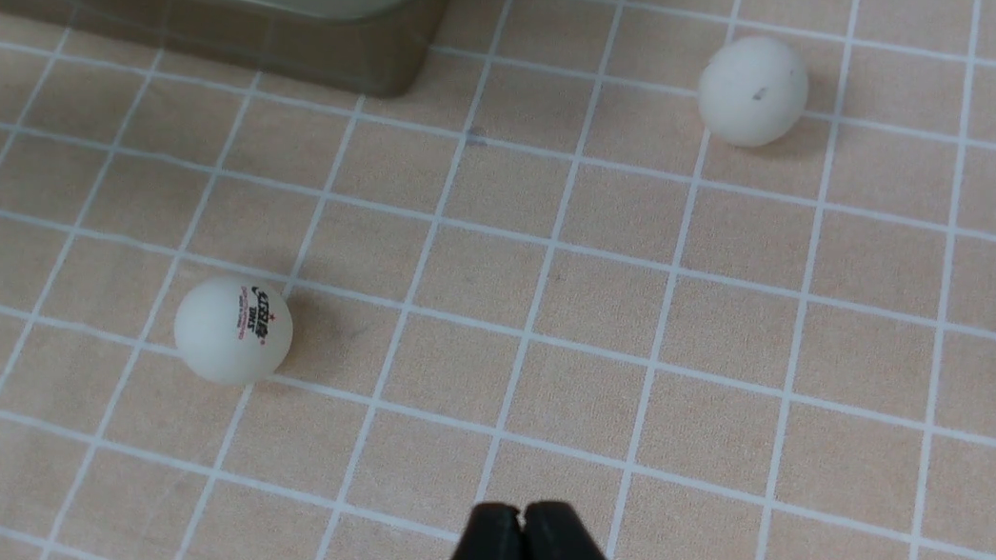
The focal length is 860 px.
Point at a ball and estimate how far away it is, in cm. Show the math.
Pixel: (756, 77)
Opposite edges: (707, 66), (799, 117)
Span in pixels = √((799 - 707)² + (117 - 66)²) = 105 px
Physical span ≈ 3.9 cm
Depth = focal length · physical span / span in pixels = 860 · 3.9 / 105 = 31.9 cm
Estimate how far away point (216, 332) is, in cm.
29.2
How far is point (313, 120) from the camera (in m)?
0.363
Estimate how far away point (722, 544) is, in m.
0.290
